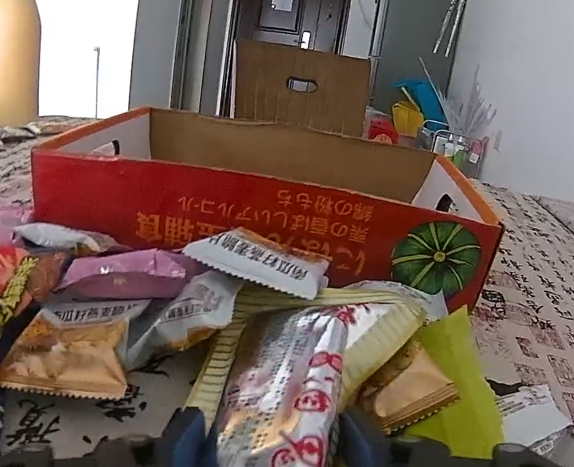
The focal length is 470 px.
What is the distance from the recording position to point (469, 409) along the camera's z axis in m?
0.160

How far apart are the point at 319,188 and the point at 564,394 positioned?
0.199 m

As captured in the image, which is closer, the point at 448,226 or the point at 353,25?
the point at 448,226

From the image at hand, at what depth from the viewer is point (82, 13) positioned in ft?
8.436

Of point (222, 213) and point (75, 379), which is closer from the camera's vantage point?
point (75, 379)

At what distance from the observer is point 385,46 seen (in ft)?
9.654

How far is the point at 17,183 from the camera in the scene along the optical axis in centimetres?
43.0

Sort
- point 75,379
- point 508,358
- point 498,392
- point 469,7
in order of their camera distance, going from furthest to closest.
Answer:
point 469,7 > point 508,358 > point 498,392 > point 75,379

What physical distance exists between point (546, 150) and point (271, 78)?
0.936 metres

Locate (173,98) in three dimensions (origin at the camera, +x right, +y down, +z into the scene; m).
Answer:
(-0.903, -1.120, 3.644)

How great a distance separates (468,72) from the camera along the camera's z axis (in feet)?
8.261

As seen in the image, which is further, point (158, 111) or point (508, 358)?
point (158, 111)

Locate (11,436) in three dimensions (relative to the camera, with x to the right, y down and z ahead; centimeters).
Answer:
(-11.5, 7.9, 15.5)

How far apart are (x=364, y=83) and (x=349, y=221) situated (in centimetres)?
113.4

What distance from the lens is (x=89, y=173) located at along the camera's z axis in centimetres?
29.6

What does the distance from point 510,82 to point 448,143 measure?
412mm

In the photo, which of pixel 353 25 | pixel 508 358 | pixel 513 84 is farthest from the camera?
pixel 353 25

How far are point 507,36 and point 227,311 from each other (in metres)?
2.242

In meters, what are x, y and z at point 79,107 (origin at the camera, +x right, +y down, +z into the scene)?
(-1.344, -0.873, 2.808)

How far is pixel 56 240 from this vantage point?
0.854 feet

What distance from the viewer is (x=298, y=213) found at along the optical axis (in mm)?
294

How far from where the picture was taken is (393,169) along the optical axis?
19.77 inches

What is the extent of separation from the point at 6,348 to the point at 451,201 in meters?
0.367
